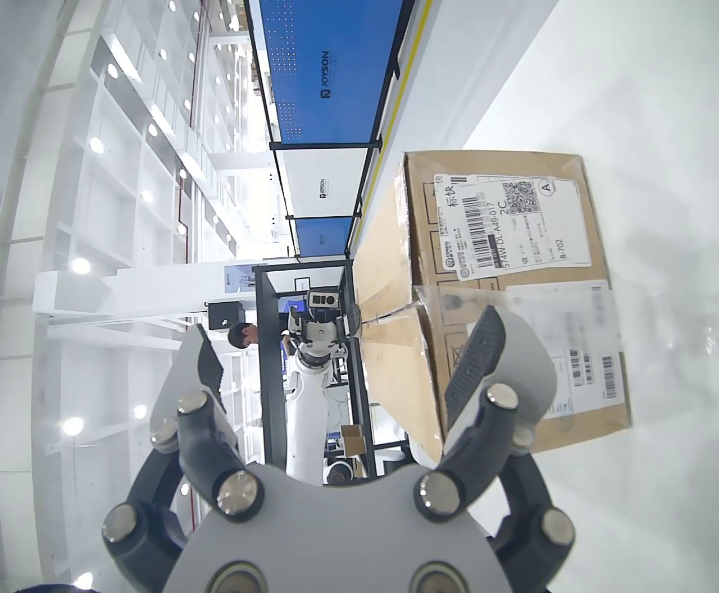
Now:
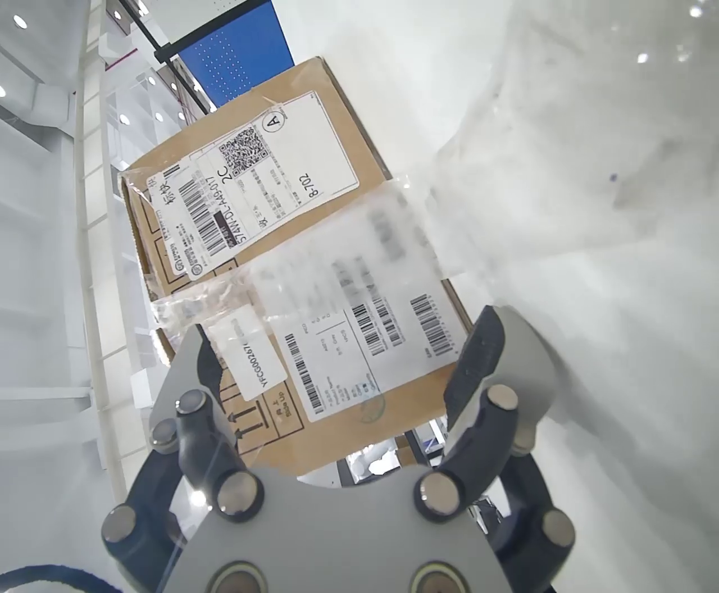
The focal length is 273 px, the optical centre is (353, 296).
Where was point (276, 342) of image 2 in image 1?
hidden
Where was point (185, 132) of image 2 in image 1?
[473, 153]
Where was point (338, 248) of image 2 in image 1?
[575, 306]
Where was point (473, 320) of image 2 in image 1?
[626, 380]
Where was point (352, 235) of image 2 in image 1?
[585, 300]
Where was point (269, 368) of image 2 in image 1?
hidden
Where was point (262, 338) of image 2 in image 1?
hidden
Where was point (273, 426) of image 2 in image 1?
hidden
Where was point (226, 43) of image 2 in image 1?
out of view
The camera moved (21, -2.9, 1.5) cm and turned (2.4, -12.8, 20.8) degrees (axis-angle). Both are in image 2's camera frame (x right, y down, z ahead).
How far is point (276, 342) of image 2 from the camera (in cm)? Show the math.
In image 1: hidden, so can't triangulate
Depth ≈ 15.2 cm
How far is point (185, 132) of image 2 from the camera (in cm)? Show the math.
In image 1: (473, 153)
Lens distortion: too large to triangulate
Depth ≈ 17.8 cm
